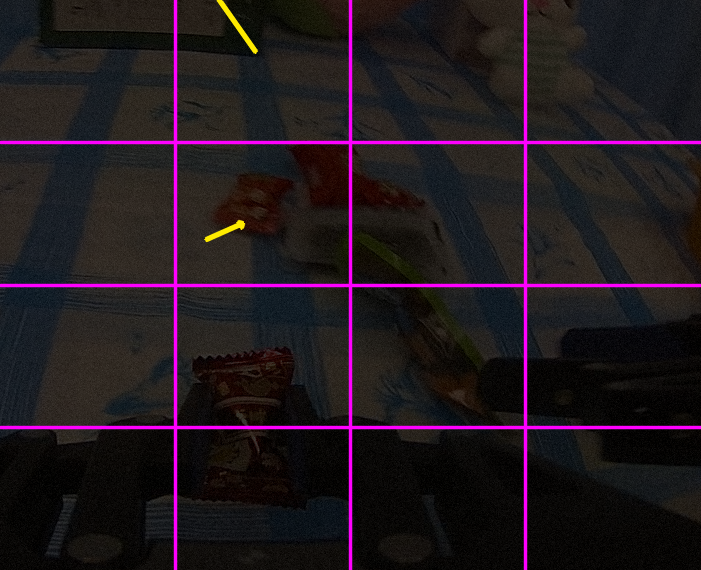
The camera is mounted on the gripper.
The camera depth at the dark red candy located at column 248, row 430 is 14.5 centimetres.
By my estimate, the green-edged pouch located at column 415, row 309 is 23.0 centimetres from the camera.
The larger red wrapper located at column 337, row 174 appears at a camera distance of 29.9 centimetres.
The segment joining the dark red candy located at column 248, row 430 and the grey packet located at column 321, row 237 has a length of 13.5 centimetres.
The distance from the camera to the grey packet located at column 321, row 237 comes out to 26.3 centimetres.
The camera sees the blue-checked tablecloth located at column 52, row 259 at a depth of 22.8 centimetres.
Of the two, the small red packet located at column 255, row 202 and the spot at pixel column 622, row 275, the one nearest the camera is the small red packet located at column 255, row 202.
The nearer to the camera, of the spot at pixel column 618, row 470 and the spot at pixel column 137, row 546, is the spot at pixel column 137, row 546.
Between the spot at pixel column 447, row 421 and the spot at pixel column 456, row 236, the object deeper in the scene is the spot at pixel column 456, row 236.
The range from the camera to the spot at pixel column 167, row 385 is 20.3 centimetres.
